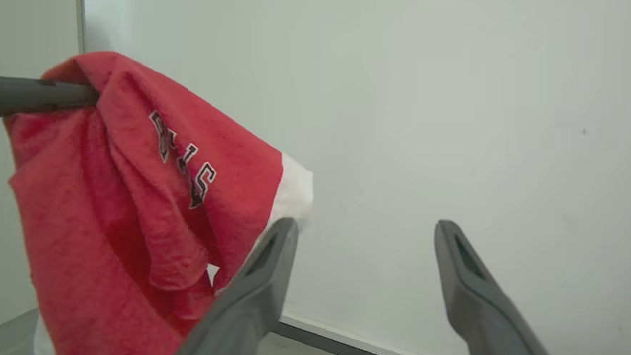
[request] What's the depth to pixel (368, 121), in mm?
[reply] 697
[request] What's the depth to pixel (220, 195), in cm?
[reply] 20.2
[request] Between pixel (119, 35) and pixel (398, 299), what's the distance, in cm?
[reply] 95.6
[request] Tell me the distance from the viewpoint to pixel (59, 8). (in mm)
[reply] 692
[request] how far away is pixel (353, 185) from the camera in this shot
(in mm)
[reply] 735
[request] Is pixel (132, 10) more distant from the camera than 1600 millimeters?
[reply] no
